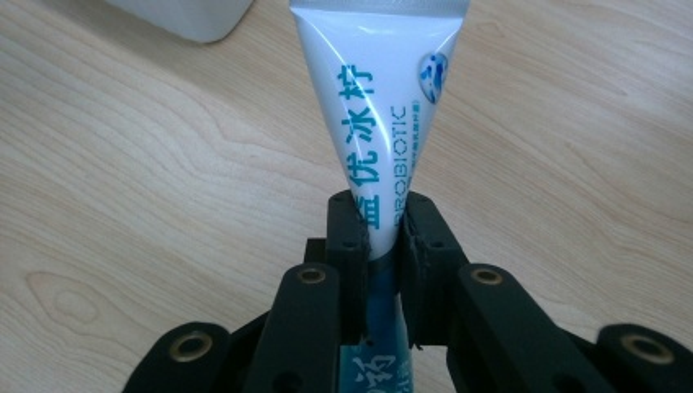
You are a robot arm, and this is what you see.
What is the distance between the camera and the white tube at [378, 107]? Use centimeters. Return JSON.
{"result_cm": 7.7}
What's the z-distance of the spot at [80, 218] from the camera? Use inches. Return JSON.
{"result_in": 7.8}
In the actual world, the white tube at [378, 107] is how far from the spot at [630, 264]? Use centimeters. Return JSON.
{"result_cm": 21.9}
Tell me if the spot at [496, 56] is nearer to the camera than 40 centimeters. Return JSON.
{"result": true}
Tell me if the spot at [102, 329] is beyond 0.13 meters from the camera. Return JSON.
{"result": true}
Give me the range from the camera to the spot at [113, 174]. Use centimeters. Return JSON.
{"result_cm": 20.6}
